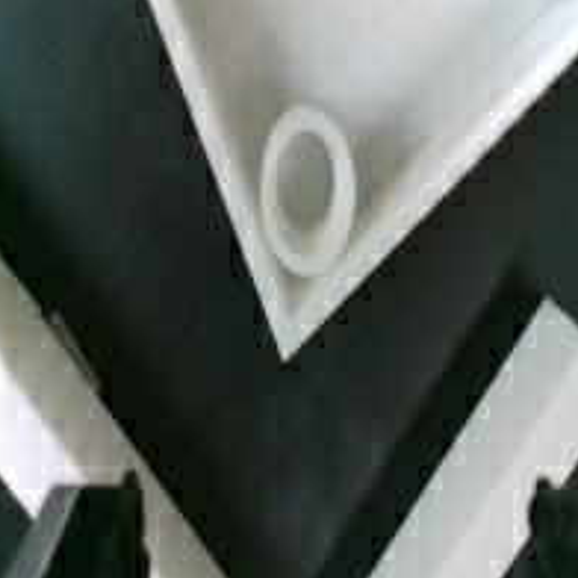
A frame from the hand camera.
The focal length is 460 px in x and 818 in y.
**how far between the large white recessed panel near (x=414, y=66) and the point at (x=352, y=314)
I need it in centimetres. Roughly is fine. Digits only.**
6

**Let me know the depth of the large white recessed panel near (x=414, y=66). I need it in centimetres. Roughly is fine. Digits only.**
18

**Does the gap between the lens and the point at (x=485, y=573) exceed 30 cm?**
no

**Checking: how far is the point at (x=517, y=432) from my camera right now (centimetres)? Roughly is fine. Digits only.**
18

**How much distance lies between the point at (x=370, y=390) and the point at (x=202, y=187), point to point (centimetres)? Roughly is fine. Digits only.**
9

